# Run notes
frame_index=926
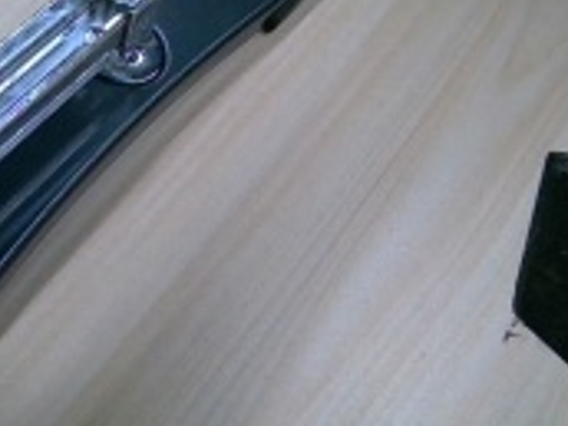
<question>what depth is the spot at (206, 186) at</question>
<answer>Around 20.0cm.</answer>
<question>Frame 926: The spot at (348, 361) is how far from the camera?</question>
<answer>Around 19.6cm.</answer>
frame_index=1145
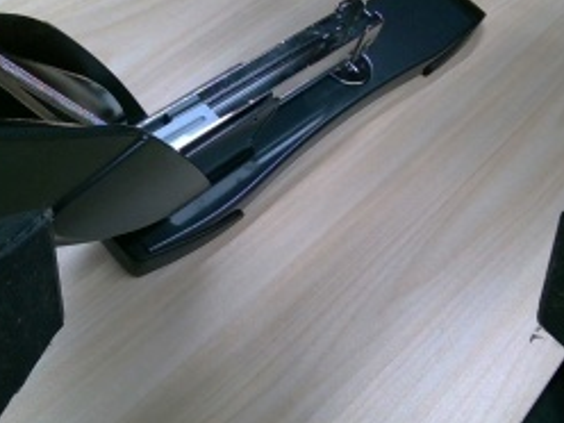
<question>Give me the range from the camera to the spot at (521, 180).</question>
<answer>Around 24.7cm.</answer>
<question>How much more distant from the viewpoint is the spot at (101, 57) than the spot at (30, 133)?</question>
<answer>Around 14.1cm.</answer>
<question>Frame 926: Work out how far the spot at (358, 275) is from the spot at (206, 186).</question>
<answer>Around 4.8cm.</answer>
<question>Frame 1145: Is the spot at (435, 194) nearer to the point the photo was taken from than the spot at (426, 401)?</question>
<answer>No.</answer>
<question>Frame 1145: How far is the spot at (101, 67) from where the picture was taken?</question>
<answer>Around 14.8cm.</answer>
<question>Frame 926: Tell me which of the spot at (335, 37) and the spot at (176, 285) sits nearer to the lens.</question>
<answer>The spot at (176, 285).</answer>
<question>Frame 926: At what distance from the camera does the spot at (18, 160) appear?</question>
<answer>Around 17.1cm.</answer>
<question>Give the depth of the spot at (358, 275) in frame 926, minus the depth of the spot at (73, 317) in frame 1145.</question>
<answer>2.8cm.</answer>
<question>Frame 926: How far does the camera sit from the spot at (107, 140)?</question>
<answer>Around 18.1cm.</answer>
